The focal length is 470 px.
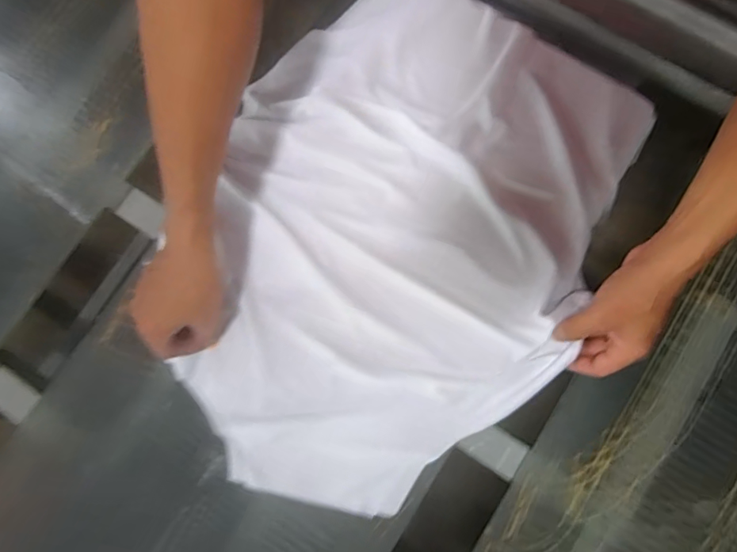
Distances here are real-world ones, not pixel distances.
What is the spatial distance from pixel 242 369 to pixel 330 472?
14.2cm

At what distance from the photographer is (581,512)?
47.3cm

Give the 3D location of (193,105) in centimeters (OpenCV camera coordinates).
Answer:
(-13.6, -13.4, 37.4)

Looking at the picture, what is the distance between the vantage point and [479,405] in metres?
0.483

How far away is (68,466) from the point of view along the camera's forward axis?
523 mm

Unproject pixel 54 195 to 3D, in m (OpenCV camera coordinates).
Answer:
(-0.364, -0.095, 0.572)

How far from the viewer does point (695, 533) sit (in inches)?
18.03

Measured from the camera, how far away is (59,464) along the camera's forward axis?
0.525 metres

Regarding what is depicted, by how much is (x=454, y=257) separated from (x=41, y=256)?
0.465 meters

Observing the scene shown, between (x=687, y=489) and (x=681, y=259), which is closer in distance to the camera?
(x=681, y=259)

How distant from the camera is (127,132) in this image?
0.575 m

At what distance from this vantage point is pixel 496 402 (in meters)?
0.481

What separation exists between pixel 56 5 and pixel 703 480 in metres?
0.906

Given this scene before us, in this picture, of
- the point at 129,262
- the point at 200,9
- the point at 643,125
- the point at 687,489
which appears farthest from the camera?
the point at 129,262

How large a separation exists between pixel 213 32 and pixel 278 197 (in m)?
0.207

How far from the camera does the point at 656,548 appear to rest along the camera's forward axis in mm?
463

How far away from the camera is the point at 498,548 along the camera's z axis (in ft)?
1.552

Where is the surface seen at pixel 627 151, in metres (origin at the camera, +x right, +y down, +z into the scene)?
(0.290, -0.140, 0.506)

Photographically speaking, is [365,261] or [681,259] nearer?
[681,259]

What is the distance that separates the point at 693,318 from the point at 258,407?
467mm

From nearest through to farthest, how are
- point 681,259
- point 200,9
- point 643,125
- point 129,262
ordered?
point 200,9 < point 681,259 < point 643,125 < point 129,262

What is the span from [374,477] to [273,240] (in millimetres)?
273

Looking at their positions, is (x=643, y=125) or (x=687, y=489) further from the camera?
(x=643, y=125)
